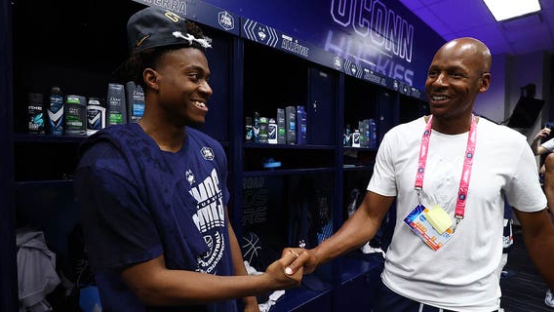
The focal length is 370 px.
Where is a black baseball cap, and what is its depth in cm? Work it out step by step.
Position in the image: (157, 33)
Endpoints: (128, 39), (211, 39)
Size in pixels = 211 - 128 = 83 px
True size ≈ 23.7 cm
Distance = focal length * true size / size in pixels = 370 * 23.7 / 83 = 105.7 cm
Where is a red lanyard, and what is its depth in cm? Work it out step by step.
Position in the image: (465, 166)
Endpoints: (431, 115), (461, 218)
Size in pixels = sqrt((461 - 431)^2 + (218 - 115)^2) = 107 px
True size ≈ 35.1 cm
Distance = focal length * true size / size in pixels = 370 * 35.1 / 107 = 121.4 cm
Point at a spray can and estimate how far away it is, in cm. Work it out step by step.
Position in the image: (56, 112)
Endpoints: (56, 135), (57, 87)
Size in pixels = sqrt((57 - 56)^2 + (135 - 87)^2) = 48 px
True size ≈ 16.2 cm
Distance = focal length * true size / size in pixels = 370 * 16.2 / 48 = 124.9 cm
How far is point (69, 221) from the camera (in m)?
1.64
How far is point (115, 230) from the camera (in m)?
0.90
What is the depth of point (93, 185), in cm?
89.9
